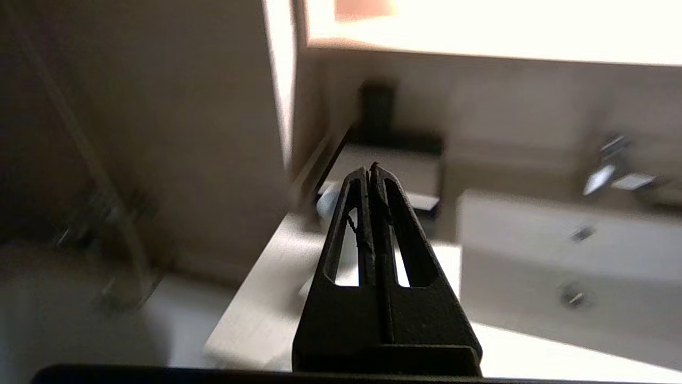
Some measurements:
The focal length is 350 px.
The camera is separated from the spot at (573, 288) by 64 cm.
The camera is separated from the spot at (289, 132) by 58 cm.
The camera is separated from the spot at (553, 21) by 58 cm.
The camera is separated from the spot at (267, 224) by 73 cm.
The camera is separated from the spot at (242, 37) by 48 cm.
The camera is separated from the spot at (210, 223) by 79 cm.
